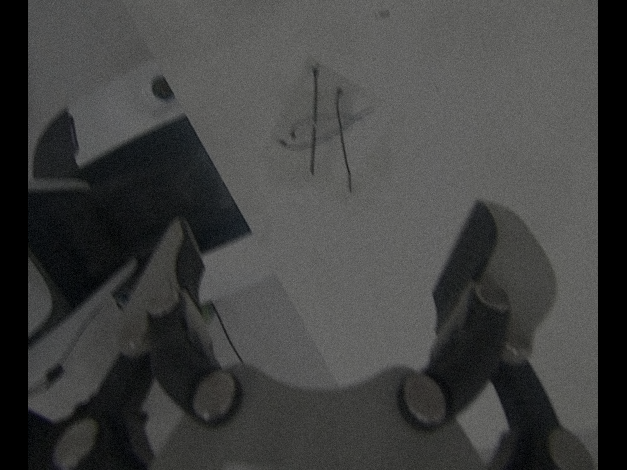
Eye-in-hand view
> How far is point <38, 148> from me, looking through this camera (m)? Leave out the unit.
0.690
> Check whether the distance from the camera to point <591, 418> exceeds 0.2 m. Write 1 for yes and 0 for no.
1
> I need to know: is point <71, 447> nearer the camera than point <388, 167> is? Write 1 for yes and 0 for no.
1
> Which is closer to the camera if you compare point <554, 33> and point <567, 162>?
point <554, 33>
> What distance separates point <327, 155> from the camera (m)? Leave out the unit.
0.272
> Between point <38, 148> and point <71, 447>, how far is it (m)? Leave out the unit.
0.925
